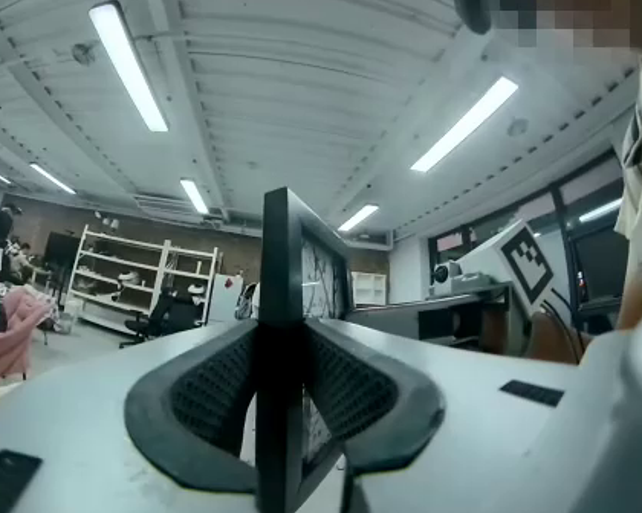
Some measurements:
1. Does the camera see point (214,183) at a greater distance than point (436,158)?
yes
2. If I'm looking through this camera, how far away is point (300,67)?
4.6 feet
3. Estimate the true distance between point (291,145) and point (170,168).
6.6 feet
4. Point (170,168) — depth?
9.4 feet
